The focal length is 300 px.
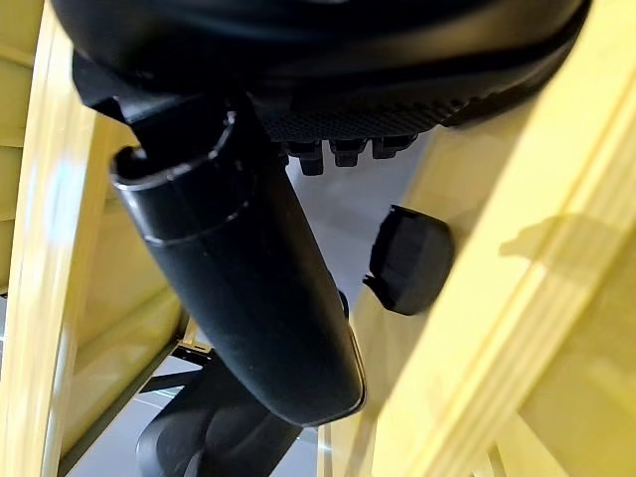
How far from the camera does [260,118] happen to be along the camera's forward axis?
6.3cm

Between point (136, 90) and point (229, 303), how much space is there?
4.0 cm

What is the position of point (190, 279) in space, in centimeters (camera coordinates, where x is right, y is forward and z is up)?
(-2.5, 5.8, -0.6)

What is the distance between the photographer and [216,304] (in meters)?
0.06

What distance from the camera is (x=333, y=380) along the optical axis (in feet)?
0.27

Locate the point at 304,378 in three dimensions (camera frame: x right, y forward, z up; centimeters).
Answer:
(-0.3, 7.8, -3.4)

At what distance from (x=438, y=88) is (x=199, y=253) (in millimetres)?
53

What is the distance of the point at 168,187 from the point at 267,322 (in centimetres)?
3.4

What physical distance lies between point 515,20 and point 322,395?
0.09 meters

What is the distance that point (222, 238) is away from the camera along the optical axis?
0.177 feet

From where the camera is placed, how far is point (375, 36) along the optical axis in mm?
44

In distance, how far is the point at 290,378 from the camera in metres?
0.08

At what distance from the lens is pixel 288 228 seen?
62mm

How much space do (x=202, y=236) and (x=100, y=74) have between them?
0.095ft

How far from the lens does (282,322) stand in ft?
0.22

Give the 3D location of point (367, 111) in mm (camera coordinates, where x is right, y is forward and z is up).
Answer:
(10, 61, 28)

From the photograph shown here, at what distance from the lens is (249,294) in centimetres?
6.1

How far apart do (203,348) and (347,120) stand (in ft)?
3.10
